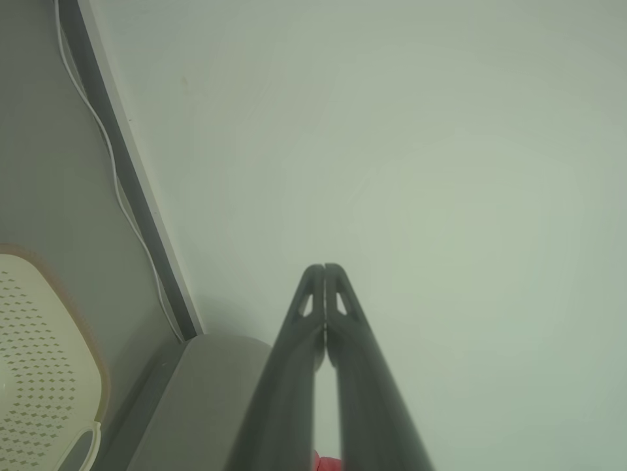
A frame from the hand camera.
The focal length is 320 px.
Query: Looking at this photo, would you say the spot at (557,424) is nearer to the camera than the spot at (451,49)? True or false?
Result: False
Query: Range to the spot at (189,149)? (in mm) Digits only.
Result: 717
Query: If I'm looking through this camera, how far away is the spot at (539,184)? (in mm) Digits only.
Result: 665
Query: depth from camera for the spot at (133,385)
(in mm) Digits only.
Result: 736
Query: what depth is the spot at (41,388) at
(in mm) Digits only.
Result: 458
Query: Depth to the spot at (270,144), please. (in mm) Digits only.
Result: 693
